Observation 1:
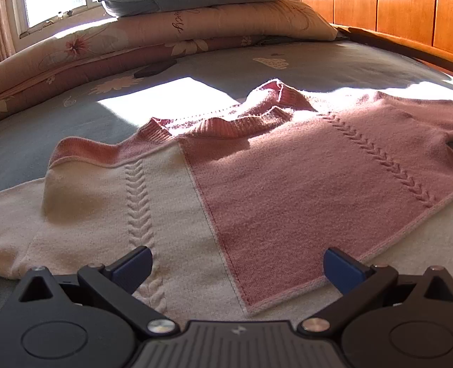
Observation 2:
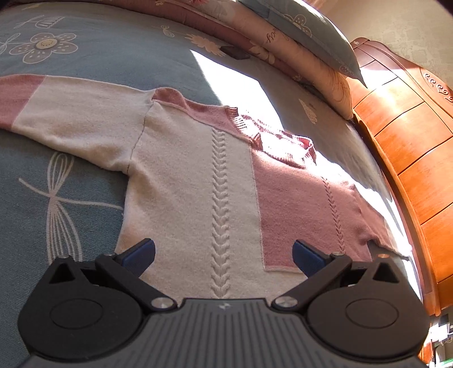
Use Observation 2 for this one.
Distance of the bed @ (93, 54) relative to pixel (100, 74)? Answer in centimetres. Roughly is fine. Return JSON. {"value_cm": 9}
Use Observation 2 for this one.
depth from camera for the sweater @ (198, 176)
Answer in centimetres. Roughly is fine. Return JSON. {"value_cm": 25}
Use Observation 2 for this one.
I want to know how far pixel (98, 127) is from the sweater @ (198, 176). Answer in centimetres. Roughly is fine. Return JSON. {"value_cm": 14}
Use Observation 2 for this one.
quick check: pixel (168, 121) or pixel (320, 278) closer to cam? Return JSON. {"value": "pixel (320, 278)"}
